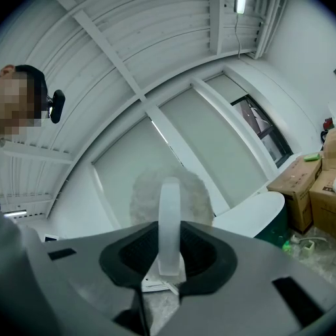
camera depth of the spot at x=238, y=179: 4.0 feet
depth reading for the spot at x=151, y=126: 5.0 feet
3D distance between the spot at x=238, y=179 and the spot at x=237, y=91: 5.2 feet
